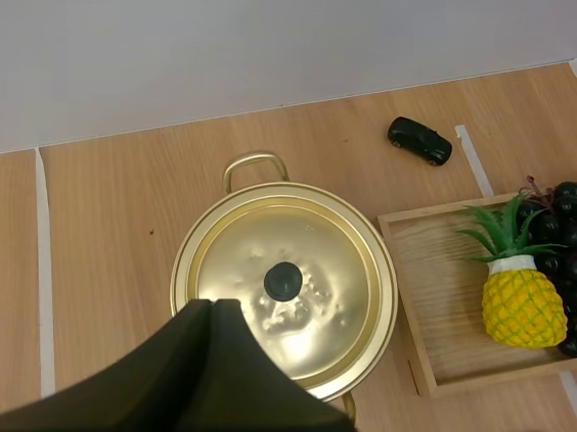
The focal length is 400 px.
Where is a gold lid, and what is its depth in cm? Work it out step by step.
Location: (323, 277)
Edge pixels: (196, 220), (391, 333)
Size in the image = sqrt((391 - 196)^2 + (333 - 220)^2) = 225 px
Real size: about 17.1 cm
Distance from the camera = focal length * real size / size in the image = 400 * 17.1 / 225 = 30.4 cm
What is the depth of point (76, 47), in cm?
30.6
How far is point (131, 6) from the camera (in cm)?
28.2
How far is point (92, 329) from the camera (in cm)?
36.1
